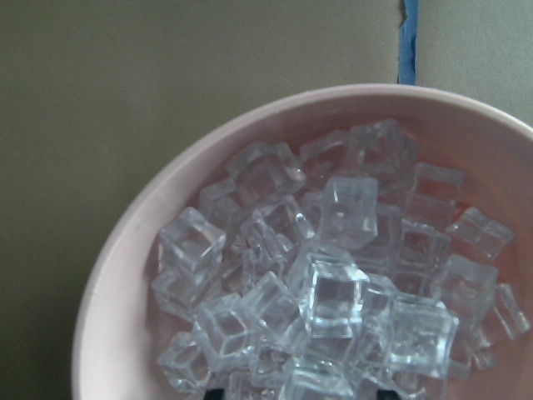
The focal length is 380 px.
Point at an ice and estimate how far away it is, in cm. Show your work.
Position in the image: (348, 224)
Edges: (346, 248), (349, 177)
Size in the image = sqrt((349 - 346)^2 + (248 - 177)^2) = 71 px
Actual size ≈ 3.0 cm
Distance = focal length * actual size / size in the image = 380 * 3.0 / 71 = 16.1 cm
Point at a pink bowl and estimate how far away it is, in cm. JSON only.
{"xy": [461, 133], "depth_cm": 14.2}
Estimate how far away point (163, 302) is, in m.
0.176
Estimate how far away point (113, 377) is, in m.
0.149
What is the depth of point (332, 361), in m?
0.163
